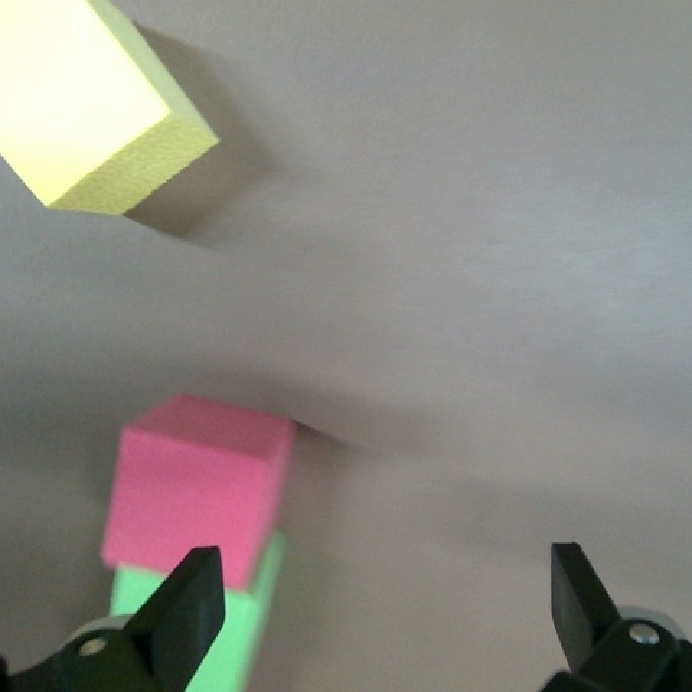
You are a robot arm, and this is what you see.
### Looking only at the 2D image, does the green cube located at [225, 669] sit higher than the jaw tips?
No.

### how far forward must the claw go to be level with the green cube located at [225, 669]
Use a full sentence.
Along where the gripper points, the separation between its tips and the green cube located at [225, 669] is 6.0 centimeters.

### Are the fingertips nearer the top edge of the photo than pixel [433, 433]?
No.

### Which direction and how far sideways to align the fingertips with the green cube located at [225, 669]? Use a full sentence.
With respect to the gripper tips, the lateral displacement of the green cube located at [225, 669] is 7.3 centimeters to the left.

